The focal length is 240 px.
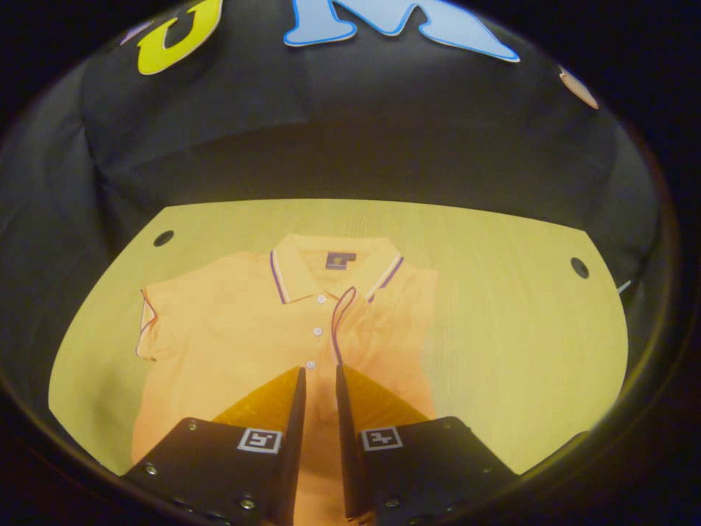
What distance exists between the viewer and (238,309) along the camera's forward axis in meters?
0.259

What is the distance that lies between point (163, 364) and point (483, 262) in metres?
0.468

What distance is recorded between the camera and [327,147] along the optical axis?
35.2 cm

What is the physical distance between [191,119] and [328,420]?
58.2 centimetres

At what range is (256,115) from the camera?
300mm

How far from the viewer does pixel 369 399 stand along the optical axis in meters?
0.101

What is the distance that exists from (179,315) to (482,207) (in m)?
0.560

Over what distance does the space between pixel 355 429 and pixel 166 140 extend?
63.3 cm

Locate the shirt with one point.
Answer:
[231,336]

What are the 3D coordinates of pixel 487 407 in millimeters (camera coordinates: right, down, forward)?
(146, 160, 161)

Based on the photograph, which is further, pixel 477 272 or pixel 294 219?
pixel 294 219

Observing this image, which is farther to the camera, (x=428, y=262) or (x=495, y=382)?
(x=428, y=262)

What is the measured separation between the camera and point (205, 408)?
15.9 cm

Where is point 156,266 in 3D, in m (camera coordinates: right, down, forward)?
(-0.360, 0.004, 0.327)

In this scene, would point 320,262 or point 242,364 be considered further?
point 320,262

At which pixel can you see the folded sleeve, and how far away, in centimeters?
(342, 321), 23.7 centimeters

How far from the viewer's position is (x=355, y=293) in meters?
0.257

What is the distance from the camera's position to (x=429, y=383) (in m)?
0.192

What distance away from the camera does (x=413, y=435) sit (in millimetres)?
63
